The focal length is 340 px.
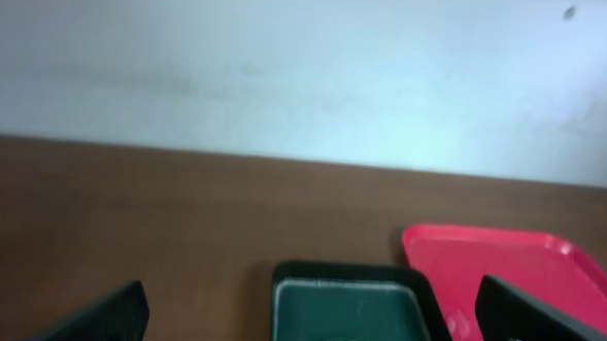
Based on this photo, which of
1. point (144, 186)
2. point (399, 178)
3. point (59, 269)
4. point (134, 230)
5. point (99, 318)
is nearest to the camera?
point (99, 318)

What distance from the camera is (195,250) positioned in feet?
1.454

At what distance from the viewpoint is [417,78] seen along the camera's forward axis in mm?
607

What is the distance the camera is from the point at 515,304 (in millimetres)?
76

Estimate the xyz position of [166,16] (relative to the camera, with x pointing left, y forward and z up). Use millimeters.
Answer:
(218, 542, 245)

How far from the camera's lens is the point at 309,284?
0.406 m

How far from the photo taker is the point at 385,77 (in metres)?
0.605

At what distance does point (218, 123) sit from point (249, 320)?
0.388m

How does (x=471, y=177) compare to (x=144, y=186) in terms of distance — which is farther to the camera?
(x=471, y=177)

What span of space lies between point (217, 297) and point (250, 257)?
73mm

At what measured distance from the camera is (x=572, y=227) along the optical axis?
600 millimetres

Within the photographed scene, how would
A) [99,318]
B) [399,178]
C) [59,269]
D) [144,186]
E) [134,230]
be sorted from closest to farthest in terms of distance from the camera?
[99,318] < [59,269] < [134,230] < [144,186] < [399,178]

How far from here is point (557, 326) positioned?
66 millimetres

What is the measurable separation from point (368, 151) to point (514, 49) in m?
0.318

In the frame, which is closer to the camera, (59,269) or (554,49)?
(59,269)

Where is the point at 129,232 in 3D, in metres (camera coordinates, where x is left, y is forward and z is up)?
(0.235, 0.456, -0.084)

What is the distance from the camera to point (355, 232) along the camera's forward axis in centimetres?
51.5

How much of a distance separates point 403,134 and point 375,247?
0.273 meters

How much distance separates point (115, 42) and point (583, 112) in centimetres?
88.4

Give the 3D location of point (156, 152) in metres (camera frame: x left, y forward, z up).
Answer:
(0.277, 0.638, 0.033)

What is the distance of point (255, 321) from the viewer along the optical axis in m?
0.364

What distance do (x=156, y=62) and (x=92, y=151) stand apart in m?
0.203

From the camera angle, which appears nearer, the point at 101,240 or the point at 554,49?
the point at 101,240
